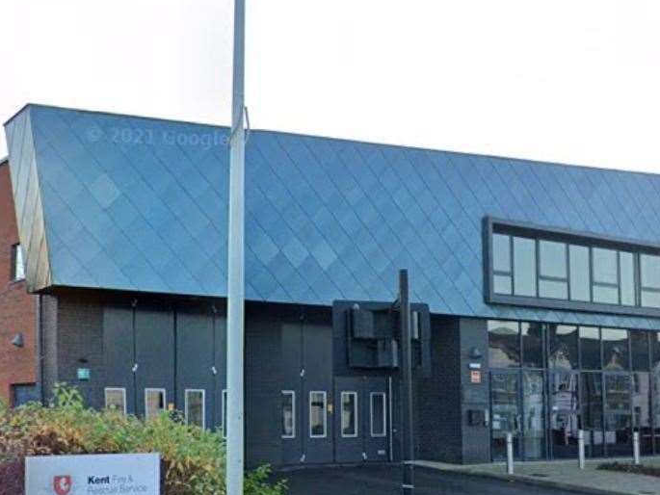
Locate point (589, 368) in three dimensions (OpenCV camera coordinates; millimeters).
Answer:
(8227, 3840, 33477)

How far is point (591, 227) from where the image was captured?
33740 mm

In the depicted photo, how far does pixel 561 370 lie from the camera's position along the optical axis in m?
32.7

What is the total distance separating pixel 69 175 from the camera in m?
24.6

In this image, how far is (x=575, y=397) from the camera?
3297 cm

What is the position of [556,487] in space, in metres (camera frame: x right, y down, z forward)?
(5.37, 5.71, 25.01)

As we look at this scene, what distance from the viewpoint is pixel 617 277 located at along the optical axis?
34872mm

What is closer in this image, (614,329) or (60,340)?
(60,340)

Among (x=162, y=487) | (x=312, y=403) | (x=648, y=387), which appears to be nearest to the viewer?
(x=162, y=487)

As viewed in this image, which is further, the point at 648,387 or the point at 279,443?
the point at 648,387

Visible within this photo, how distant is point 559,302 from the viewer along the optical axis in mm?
32628

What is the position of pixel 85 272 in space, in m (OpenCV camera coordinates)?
(-5.64, 0.57, 24.20)

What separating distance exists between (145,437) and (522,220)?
23530 mm

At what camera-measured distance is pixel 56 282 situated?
23.7 meters

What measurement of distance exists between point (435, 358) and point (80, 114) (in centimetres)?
1308

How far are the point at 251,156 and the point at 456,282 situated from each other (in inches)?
285

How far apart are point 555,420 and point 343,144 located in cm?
1087

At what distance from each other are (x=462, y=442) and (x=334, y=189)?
26.6 ft

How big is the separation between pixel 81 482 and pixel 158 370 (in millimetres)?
18264

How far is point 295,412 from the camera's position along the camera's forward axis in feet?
96.2

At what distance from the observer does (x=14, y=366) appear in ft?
87.9

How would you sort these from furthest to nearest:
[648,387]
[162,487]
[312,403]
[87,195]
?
1. [648,387]
2. [312,403]
3. [87,195]
4. [162,487]
